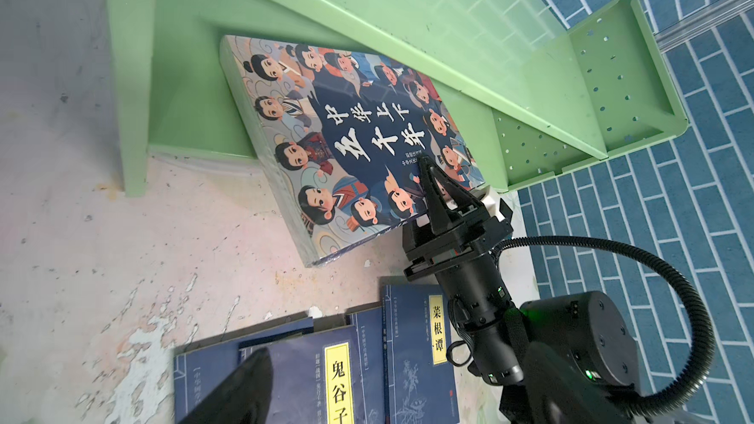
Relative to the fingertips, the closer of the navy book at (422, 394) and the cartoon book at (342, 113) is the cartoon book.
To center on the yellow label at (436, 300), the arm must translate right.
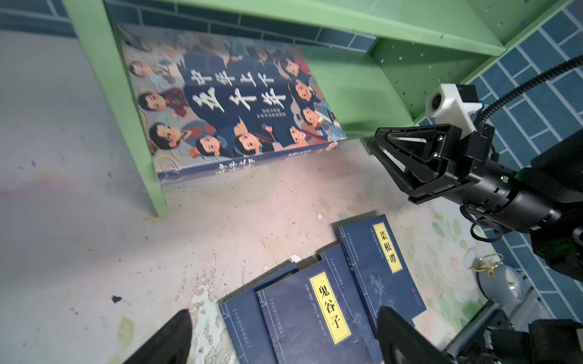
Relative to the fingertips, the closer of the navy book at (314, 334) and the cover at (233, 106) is the cover.
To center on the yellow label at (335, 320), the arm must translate right.
